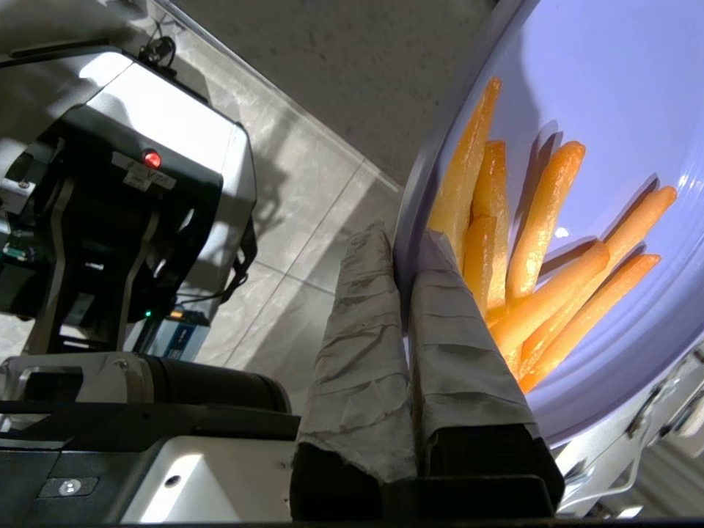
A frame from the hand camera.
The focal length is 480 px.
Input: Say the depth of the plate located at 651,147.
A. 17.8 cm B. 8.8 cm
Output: A
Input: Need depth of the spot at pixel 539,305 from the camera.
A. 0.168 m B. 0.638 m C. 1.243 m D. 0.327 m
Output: A
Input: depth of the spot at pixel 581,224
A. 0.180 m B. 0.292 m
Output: A
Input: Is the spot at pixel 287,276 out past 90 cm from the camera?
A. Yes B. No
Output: A
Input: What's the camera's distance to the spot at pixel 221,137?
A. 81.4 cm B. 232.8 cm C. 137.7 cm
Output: A
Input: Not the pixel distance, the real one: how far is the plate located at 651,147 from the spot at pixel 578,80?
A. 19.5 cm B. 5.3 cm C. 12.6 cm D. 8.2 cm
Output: B
